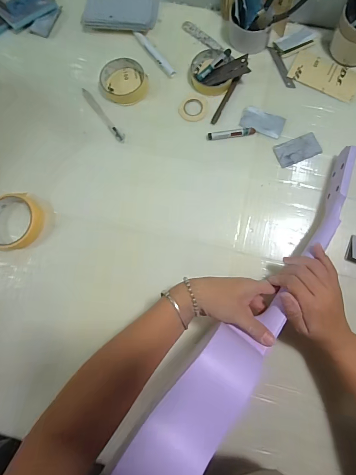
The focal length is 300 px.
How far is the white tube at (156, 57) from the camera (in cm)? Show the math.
Edges: (135, 31), (172, 76)
Actual span parallel to the image plane ≈ 10.8 cm
Span in the image = √((172 − 135)² + (76 − 31)²) = 58 px
Depth = focal length × actual span ÷ span in the image = 300 × 10.8 ÷ 58 = 55.9 cm
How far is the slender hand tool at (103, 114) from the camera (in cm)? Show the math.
Edges: (81, 88), (123, 141)
Actual span parallel to the image plane ≈ 12.0 cm
Span in the image = √((123 − 81)² + (141 − 88)²) = 68 px
Depth = focal length × actual span ÷ span in the image = 300 × 12.0 ÷ 68 = 52.9 cm
